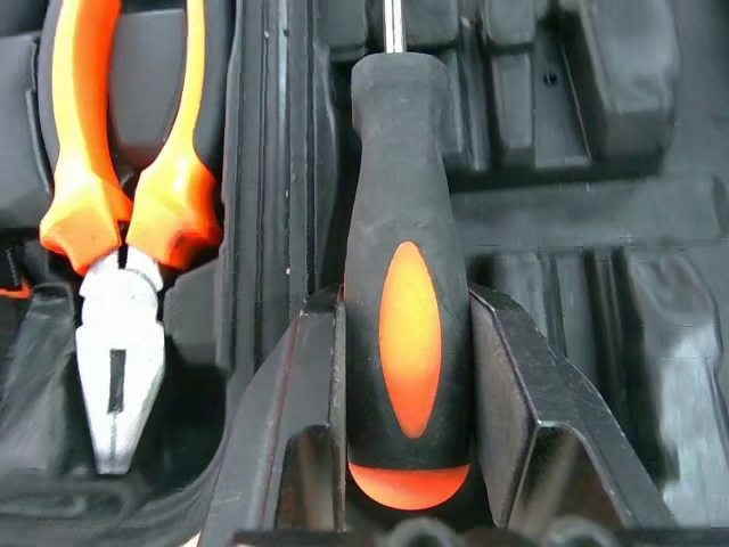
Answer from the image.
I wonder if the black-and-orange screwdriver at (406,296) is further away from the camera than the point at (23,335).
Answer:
No
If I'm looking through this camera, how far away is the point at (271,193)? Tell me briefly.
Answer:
Maybe 10.8 cm.
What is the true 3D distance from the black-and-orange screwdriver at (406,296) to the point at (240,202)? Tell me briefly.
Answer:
Close to 5.2 cm.
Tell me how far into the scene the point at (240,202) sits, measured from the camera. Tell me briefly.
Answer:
Looks like 10.7 cm.
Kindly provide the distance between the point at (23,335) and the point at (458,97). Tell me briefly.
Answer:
It's about 12.4 cm.
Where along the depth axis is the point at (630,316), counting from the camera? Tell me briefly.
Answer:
9.9 cm, roughly.
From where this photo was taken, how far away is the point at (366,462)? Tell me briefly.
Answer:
It's 7.4 cm away.
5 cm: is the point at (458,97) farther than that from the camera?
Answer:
Yes
